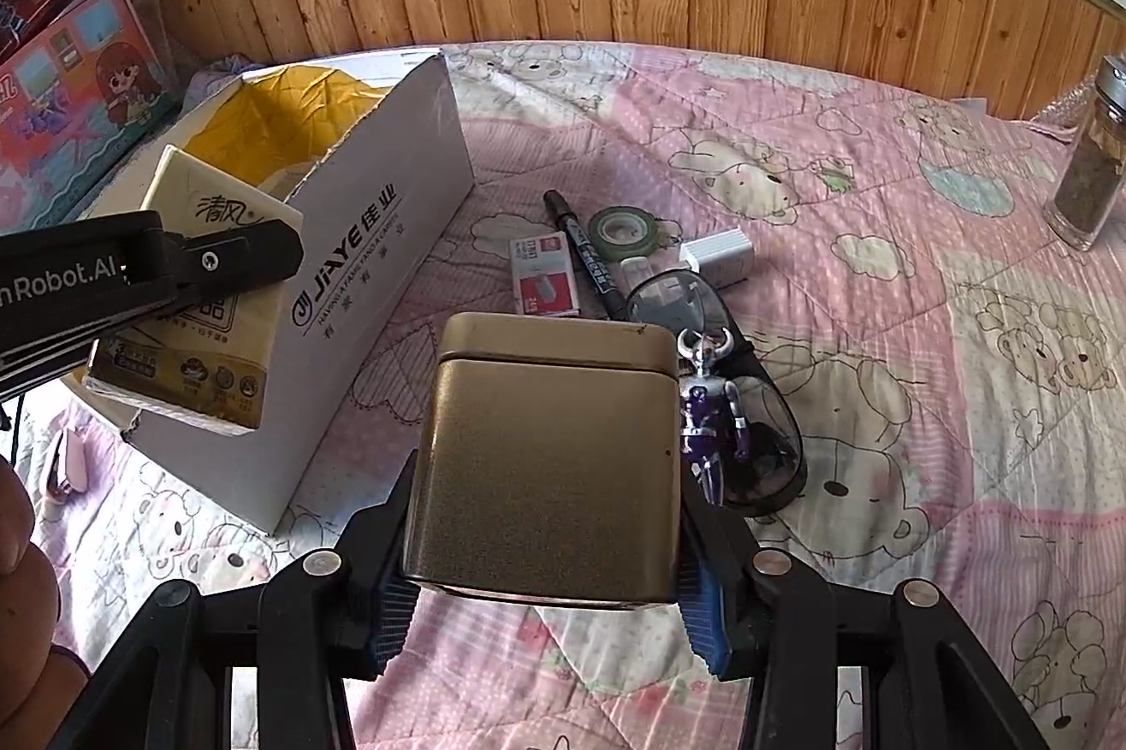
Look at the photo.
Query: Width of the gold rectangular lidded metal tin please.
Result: 45 mm
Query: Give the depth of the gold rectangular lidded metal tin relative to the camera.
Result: 84 mm
